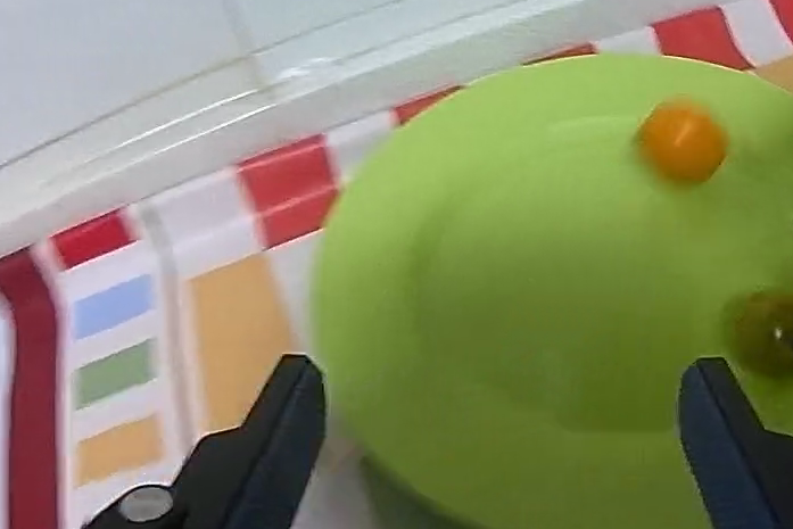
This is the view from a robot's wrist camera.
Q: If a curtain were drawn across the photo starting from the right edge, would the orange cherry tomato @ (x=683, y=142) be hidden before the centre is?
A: yes
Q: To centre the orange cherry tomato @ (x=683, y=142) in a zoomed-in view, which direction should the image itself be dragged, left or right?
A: left
